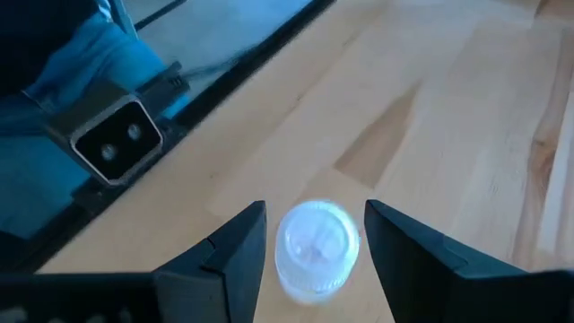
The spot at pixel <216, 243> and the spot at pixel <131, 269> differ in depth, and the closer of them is the spot at pixel <216, 243>.
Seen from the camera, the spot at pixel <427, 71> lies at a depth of 10 inches.
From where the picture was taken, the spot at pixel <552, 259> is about 6 inches away.
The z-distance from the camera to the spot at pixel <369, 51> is 10 inches.
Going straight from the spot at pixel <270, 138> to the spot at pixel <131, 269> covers 5 inches.
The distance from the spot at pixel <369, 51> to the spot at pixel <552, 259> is 8 inches.
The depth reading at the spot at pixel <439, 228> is 7 inches.
